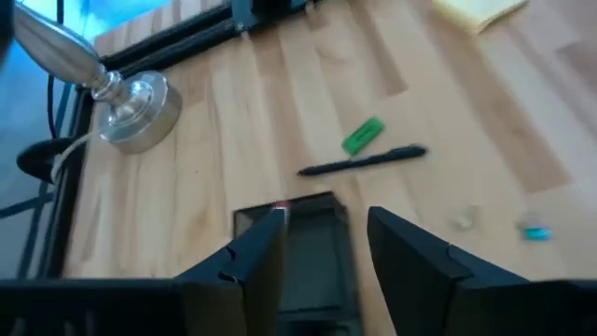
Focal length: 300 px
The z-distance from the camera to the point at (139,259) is 14.4 in.
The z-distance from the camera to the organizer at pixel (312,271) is 11.5 in.
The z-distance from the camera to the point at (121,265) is 14.6 in.
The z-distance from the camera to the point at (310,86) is 15.6 in.
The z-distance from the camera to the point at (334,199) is 12.3 in.
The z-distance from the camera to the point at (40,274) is 15.0 in.
